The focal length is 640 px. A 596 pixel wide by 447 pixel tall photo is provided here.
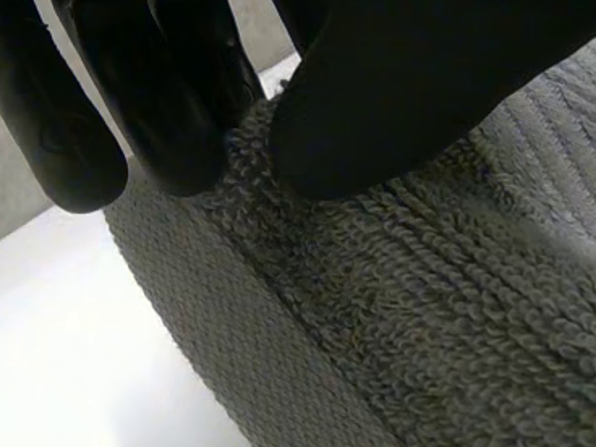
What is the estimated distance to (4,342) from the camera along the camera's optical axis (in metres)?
0.41

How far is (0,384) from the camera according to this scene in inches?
14.07

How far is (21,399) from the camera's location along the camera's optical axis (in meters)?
0.33

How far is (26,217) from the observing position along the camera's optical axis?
61.3 centimetres

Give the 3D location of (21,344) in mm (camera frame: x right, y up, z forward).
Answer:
(-174, -76, 391)

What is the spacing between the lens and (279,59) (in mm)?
705

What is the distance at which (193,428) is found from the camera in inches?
10.18

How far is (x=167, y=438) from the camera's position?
25.9 centimetres

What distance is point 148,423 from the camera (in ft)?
0.89

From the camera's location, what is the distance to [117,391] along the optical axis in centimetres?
30.3
